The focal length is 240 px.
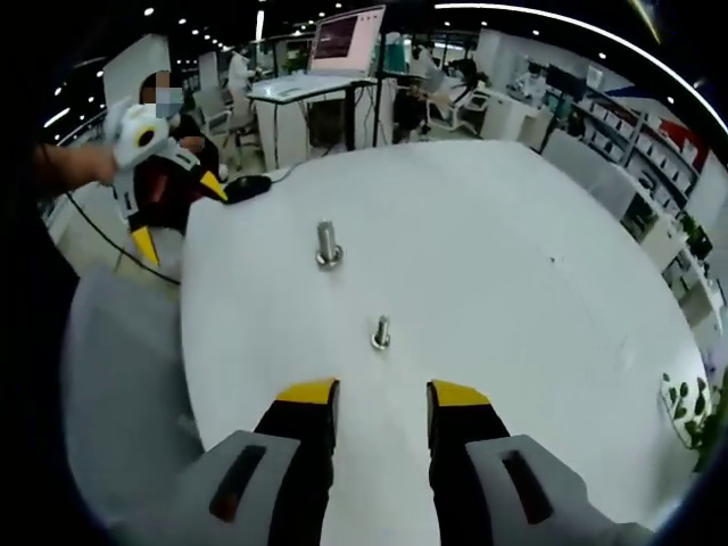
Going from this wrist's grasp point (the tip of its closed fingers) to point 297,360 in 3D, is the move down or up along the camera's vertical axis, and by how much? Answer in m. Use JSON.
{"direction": "down", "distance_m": 0.026}

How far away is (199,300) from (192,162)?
0.631ft

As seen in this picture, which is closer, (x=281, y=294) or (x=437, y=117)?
(x=281, y=294)

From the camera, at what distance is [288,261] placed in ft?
1.067

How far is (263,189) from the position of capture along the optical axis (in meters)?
0.422

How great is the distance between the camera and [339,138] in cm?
198.7

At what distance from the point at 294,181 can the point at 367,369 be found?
39.9cm

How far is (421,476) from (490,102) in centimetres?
341.3

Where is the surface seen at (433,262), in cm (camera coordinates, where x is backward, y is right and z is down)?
(-33.2, 8.6, -2.3)

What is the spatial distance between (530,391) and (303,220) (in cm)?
41.2

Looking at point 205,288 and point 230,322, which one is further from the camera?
point 205,288

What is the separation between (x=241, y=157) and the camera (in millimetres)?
2031

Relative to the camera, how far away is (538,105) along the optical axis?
1.994m

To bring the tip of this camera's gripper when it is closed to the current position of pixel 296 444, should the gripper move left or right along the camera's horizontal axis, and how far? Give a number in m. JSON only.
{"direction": "left", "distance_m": 0.028}

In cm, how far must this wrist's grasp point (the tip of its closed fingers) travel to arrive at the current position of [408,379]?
12.1

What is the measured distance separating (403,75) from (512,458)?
6.052 ft

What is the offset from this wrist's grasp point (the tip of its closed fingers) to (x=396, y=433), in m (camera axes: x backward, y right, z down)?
(-0.074, 0.019, 0.089)

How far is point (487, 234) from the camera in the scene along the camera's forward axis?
0.374m

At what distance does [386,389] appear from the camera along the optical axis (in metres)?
0.227

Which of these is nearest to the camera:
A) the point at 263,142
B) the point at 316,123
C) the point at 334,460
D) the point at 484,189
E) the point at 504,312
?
the point at 334,460

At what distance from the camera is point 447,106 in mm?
1714

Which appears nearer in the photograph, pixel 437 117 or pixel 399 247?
pixel 399 247

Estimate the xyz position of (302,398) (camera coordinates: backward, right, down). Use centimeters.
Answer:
(-8.6, -2.9, 4.8)

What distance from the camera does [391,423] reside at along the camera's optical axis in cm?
20.5

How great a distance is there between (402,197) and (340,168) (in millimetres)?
164

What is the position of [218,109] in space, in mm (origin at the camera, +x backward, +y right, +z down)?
(-1579, -1524, -1675)

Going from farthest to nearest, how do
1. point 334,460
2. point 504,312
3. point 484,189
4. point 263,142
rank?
point 263,142, point 484,189, point 504,312, point 334,460
